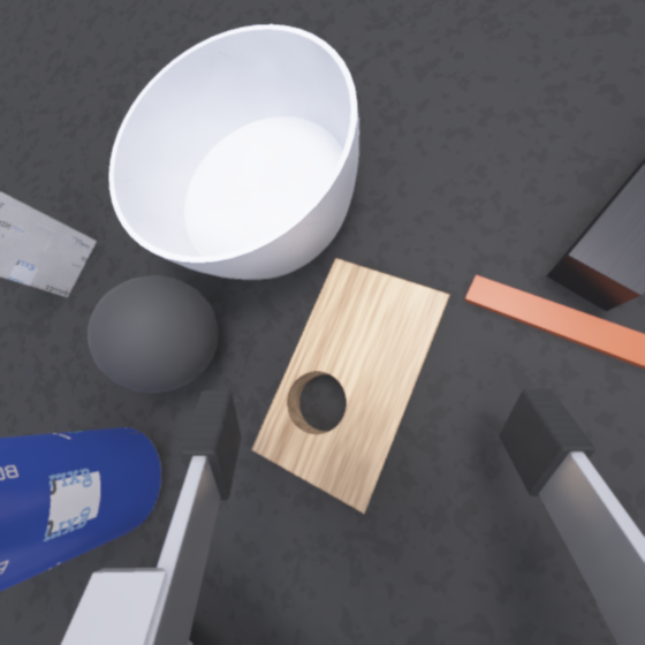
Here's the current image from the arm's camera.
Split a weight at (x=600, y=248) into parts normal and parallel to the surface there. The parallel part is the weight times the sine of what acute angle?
0 degrees.
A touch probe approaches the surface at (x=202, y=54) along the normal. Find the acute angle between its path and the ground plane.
3 degrees.
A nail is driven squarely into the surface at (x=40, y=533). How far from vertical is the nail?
90 degrees.
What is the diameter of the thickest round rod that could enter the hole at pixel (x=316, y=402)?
2.8 cm.
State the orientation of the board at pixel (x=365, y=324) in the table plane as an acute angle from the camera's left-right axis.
66 degrees.
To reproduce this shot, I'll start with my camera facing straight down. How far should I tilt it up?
20 degrees.
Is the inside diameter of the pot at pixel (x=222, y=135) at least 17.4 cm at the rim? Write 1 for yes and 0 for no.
0
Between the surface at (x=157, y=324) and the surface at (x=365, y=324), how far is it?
8.9 cm.
